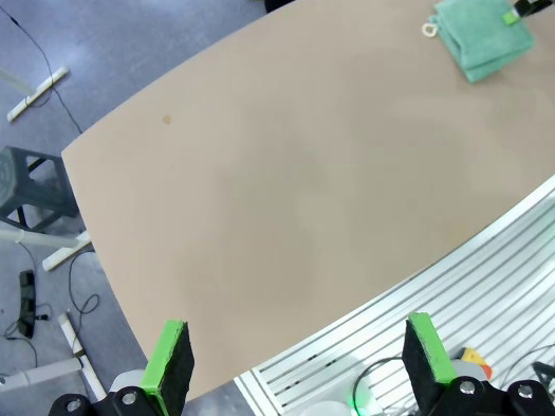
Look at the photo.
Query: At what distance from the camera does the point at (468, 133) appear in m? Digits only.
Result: 0.65
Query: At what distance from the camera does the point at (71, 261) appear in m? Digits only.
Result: 1.71
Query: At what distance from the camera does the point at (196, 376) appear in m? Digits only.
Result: 0.64
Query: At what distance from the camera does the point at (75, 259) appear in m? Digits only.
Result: 1.71
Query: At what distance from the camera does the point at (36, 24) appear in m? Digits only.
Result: 2.05
